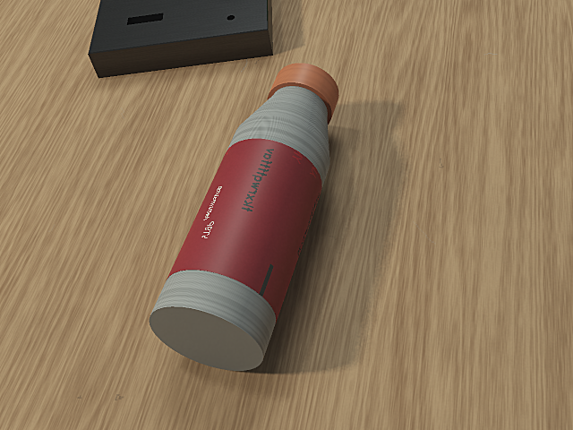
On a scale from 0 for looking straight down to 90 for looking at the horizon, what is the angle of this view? ~40 degrees
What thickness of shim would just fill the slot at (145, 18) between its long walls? ~6 millimetres
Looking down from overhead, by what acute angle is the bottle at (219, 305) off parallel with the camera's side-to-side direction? ~73 degrees
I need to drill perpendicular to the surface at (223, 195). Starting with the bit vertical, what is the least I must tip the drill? ~18 degrees
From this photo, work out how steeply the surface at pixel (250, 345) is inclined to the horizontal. ~90 degrees
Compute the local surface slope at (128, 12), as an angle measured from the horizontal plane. ~0 degrees
